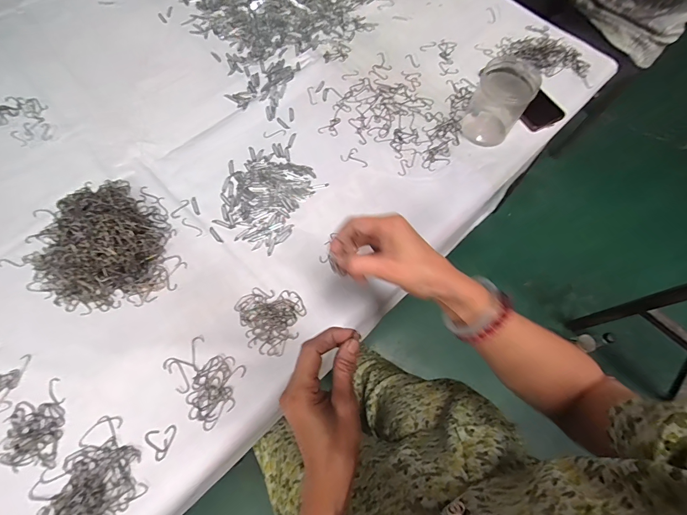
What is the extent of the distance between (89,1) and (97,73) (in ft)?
0.675

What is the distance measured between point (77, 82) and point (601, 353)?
5.993 feet

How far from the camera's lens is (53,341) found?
46.6 cm

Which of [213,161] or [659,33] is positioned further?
[659,33]

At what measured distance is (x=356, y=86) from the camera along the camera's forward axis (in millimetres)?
647

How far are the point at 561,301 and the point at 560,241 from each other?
0.267 meters

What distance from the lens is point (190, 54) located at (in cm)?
66.2

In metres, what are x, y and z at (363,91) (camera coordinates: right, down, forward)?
(0.038, -0.312, 0.643)

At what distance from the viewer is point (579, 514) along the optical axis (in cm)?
24.6

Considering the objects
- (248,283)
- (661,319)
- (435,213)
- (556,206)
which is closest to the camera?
(248,283)

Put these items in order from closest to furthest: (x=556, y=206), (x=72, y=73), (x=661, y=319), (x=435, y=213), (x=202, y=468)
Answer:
(x=202, y=468) < (x=435, y=213) < (x=72, y=73) < (x=661, y=319) < (x=556, y=206)

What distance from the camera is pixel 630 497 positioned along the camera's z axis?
241mm

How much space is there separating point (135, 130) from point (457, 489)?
695 mm

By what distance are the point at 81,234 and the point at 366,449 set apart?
0.482 m

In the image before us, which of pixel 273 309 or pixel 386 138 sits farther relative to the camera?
pixel 386 138

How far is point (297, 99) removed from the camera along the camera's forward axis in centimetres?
62.9

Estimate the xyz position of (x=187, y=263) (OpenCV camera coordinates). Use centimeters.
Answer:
(-22.8, 0.9, 51.2)

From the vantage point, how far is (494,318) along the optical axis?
331mm

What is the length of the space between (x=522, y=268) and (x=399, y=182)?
111.2 centimetres

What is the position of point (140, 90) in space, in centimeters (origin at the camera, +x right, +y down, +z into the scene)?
(-36.8, -30.4, 62.5)

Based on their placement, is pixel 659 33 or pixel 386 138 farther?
pixel 659 33

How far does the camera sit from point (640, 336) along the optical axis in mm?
1265

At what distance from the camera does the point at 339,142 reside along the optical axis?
60.2 centimetres
